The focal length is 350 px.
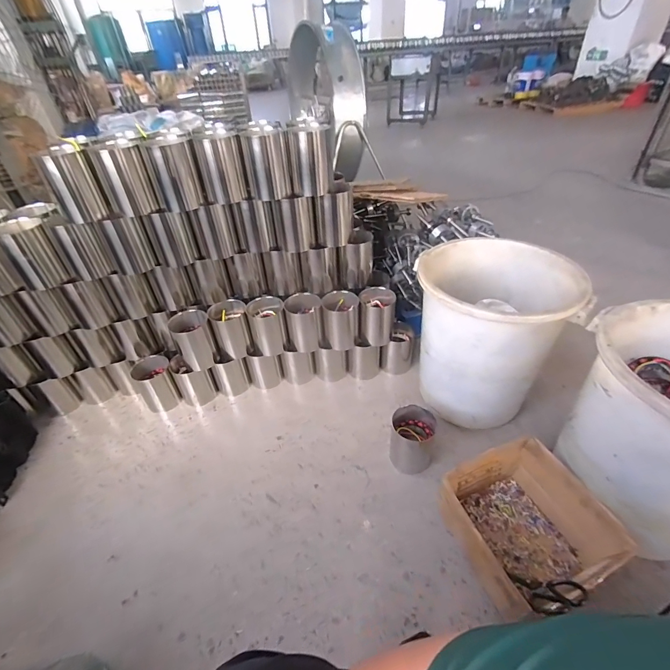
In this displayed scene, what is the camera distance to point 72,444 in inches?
45.51

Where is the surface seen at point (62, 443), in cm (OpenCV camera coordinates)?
(-88.4, 35.3, 115.1)

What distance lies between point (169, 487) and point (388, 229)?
3.781 feet

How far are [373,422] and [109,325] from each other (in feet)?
2.981

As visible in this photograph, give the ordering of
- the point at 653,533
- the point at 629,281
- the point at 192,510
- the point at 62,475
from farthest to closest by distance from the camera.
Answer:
the point at 629,281 > the point at 62,475 > the point at 192,510 > the point at 653,533

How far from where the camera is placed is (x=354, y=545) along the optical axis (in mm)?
878

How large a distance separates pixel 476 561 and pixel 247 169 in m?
1.109

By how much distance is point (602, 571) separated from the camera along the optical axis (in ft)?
2.371

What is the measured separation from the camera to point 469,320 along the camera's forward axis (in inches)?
34.96

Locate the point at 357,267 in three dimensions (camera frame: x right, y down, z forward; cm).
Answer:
(7.7, -22.8, 120.1)

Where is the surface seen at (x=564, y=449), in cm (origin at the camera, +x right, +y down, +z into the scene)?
(58.2, 29.0, 89.9)

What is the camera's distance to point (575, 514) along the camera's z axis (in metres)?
0.836

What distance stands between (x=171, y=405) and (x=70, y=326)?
0.398 metres

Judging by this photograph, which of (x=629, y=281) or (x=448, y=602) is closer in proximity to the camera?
(x=448, y=602)

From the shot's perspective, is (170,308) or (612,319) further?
(170,308)

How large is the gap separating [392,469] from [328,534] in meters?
0.252

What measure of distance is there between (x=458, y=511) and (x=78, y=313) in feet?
3.914

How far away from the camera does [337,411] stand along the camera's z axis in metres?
1.203

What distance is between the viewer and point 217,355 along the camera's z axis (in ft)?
3.920

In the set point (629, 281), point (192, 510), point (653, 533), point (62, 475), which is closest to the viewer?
point (653, 533)

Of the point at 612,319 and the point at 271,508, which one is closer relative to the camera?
the point at 612,319

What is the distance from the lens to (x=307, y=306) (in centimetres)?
120.9

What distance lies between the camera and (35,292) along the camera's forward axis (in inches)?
39.51
